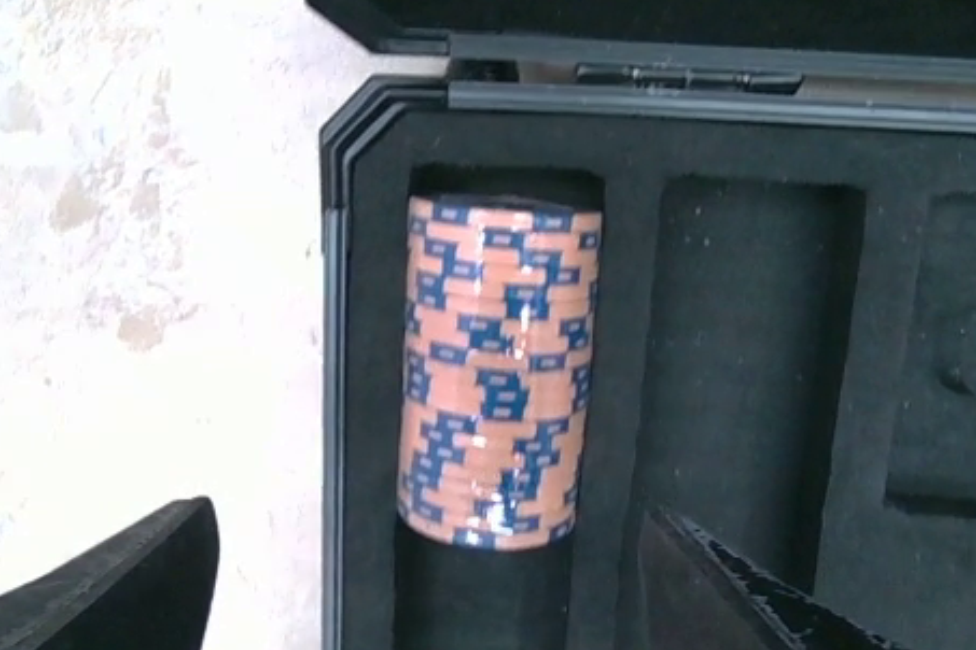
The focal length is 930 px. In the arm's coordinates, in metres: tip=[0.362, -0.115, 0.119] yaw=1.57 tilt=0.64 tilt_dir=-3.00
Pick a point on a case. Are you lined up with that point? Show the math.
Case: at (946, 89)
Spot straight below the gripper: (457, 448)
Offset right in the image ≈ 0.093 m
Offset up in the image ≈ 0.071 m
Image right, in the arm's axes = (cos(yaw), sin(yaw)) = (cos(1.57), sin(1.57)) = (0.001, 1.000)
Image up, in the arm's axes = (-sin(yaw), cos(yaw)) = (-1.000, 0.001)
Move = offset right * image right + offset up * image up = 0.093 * (0.001, 1.000) + 0.071 * (-1.000, 0.001) = (-0.071, 0.093) m
New position = tip + move = (0.362, -0.115) + (-0.071, 0.093) = (0.291, -0.022) m
Distance to move = sqrt((-0.071)^2 + 0.093^2) = 0.117 m
Lined up (within 0.02 m)? 0.117 >= 0.02, so no
